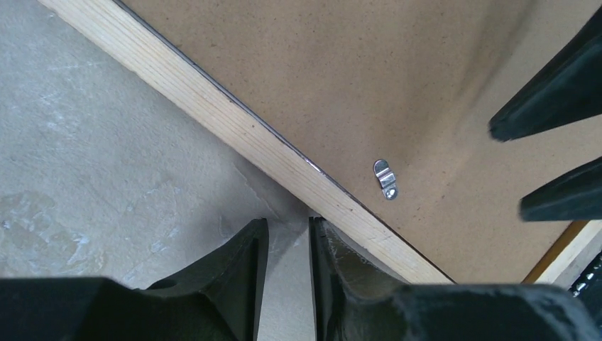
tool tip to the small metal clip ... 0.054 m
